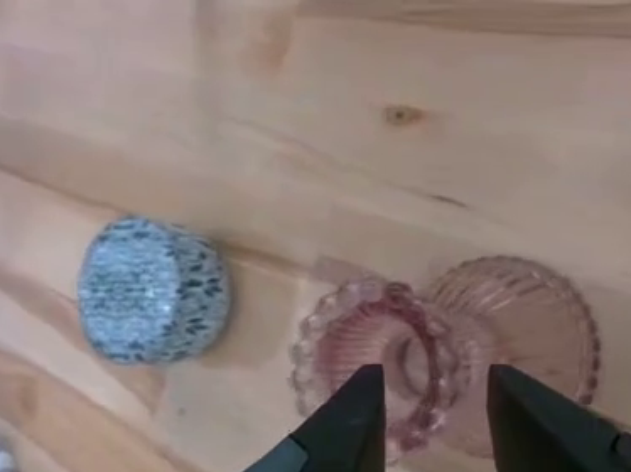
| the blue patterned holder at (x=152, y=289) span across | 0.064 m |
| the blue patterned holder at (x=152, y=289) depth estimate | 0.213 m |
